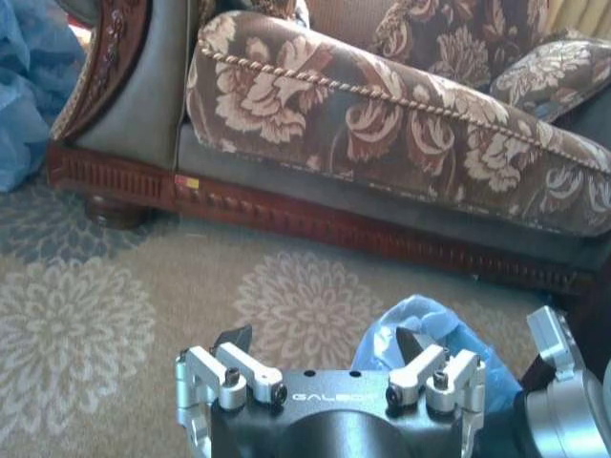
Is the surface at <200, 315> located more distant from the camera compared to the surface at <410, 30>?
no
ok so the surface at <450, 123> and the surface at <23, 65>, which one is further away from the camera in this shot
the surface at <23, 65>
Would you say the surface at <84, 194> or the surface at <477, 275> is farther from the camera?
the surface at <477, 275>
